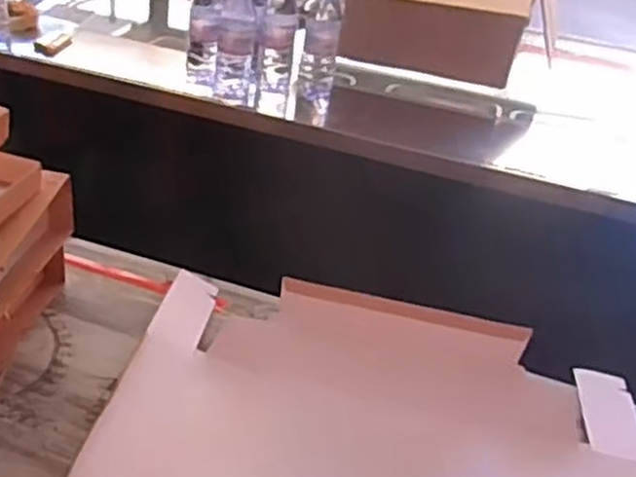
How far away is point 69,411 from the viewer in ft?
2.367

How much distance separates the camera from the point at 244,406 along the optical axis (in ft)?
2.671

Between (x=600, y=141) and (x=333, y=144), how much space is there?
141.0cm

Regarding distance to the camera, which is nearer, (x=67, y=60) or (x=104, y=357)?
(x=104, y=357)

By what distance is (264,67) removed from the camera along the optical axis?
1.255 meters

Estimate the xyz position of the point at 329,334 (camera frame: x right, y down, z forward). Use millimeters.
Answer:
(9, 110, 855)

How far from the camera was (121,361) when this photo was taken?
801 millimetres

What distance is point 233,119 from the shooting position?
129.8 centimetres

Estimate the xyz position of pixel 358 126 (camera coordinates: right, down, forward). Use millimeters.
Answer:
(62, -193, 1340)

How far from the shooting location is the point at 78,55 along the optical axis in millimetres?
1320

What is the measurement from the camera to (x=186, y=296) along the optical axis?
886 mm

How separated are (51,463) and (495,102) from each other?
5.274 feet

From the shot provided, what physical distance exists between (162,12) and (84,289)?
149.6 centimetres

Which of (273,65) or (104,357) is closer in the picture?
(104,357)

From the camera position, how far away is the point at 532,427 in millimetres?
812

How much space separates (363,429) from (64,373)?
1.106ft

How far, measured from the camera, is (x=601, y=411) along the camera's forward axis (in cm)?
84.2

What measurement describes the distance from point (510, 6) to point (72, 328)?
32.66 inches

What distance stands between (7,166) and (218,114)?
574mm

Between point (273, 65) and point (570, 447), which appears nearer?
point (570, 447)

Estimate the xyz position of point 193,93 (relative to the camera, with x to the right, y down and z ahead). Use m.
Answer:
(-0.216, -0.242, 1.259)
